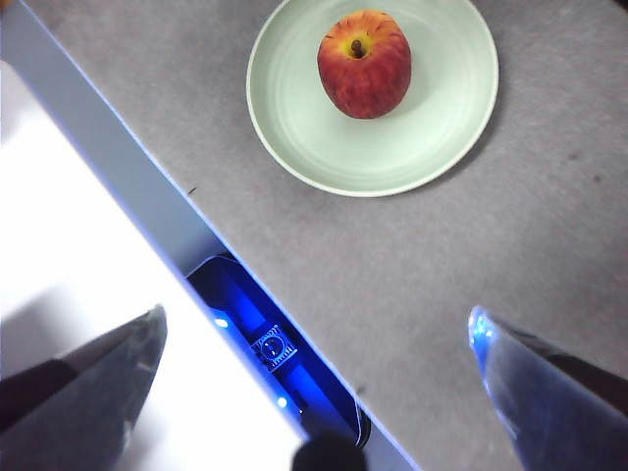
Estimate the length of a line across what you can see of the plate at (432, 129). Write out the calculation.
True span ≈ 20.1 cm
Edge pixels: (246, 98), (497, 98)
Span in pixels = 497 - 246 = 251 px
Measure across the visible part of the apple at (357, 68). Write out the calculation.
True span ≈ 6.6 cm
Edge pixels: (323, 86), (407, 44)
Span in pixels = √((407 - 323)² + (86 - 44)²) = 94 px
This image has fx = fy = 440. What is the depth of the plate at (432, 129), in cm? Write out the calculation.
Distance from the camera = focal length · true span / span in pixels = 440 · 20.1 / 251 = 35.2 cm
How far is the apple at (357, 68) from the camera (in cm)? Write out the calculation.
Distance from the camera = focal length · true span / span in pixels = 440 · 6.6 / 94 = 30.9 cm
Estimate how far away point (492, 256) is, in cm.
34.8
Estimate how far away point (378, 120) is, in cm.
37.7
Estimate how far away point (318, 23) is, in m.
0.399
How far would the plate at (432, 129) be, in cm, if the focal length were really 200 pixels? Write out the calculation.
Distance from the camera = focal length · true span / span in pixels = 200 · 20.1 / 251 = 16.0 cm
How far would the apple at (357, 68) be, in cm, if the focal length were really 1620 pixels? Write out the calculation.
Distance from the camera = focal length · true span / span in pixels = 1620 · 6.6 / 94 = 113.7 cm
